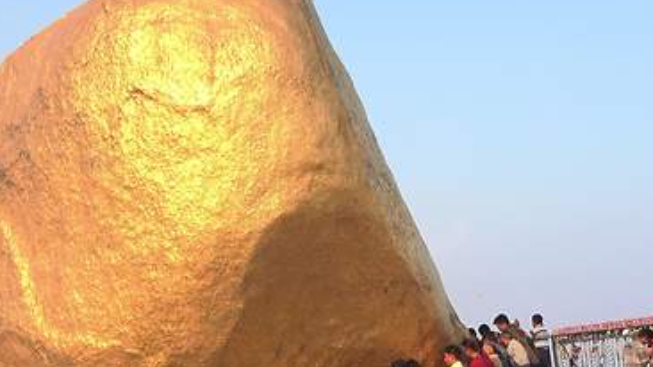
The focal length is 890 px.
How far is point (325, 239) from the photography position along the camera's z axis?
9298 mm

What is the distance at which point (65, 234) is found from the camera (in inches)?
358

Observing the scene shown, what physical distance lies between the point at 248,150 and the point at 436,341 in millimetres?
3698

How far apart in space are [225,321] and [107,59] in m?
2.91

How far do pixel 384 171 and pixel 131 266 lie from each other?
3.30 m

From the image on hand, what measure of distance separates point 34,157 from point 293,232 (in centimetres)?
290

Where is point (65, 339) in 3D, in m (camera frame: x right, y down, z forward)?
(-2.62, 1.56, 8.83)

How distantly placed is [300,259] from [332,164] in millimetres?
1038

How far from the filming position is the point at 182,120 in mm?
8804

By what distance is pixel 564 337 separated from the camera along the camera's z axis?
17998mm

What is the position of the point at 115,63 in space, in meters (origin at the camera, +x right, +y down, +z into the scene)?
(-2.14, -1.22, 9.01)

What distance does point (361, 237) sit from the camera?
9602 mm

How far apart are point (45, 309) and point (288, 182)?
280 centimetres

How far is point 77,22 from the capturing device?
9.61m

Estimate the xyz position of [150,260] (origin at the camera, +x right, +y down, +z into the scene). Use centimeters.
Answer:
(-173, 76, 871)

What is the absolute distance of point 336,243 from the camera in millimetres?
9414

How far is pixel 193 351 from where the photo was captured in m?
8.79

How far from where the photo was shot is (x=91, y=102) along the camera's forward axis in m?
9.03
